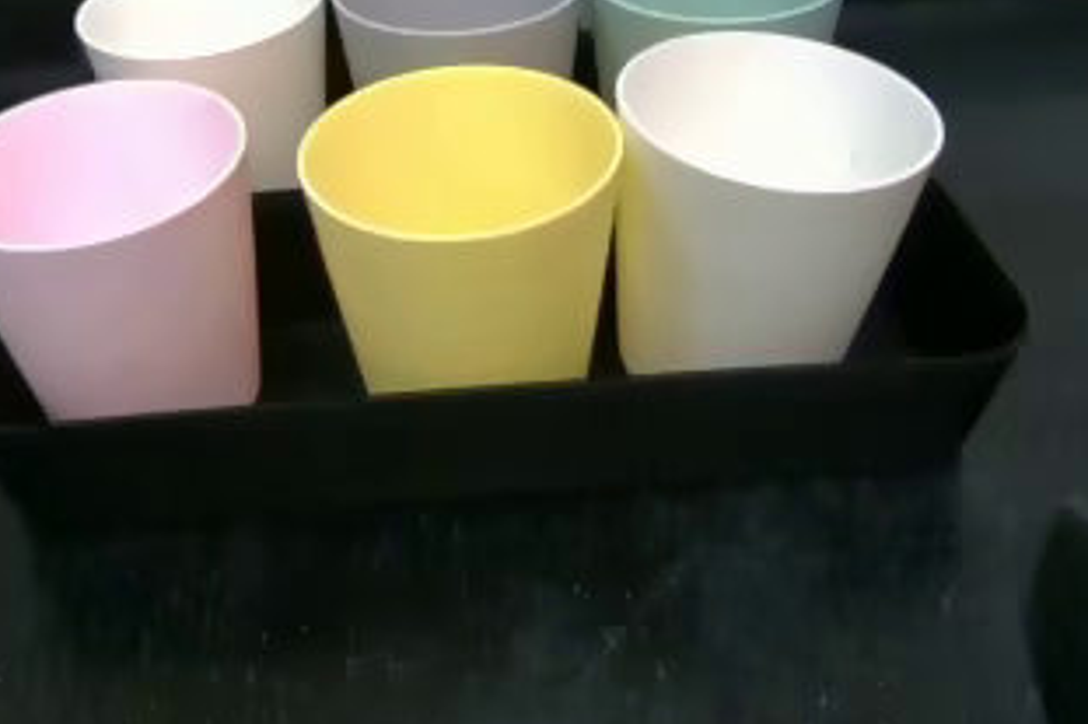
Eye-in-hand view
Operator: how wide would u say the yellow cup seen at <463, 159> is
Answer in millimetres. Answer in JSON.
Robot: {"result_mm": 61}
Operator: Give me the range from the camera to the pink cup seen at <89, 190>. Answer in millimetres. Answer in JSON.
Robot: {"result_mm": 281}
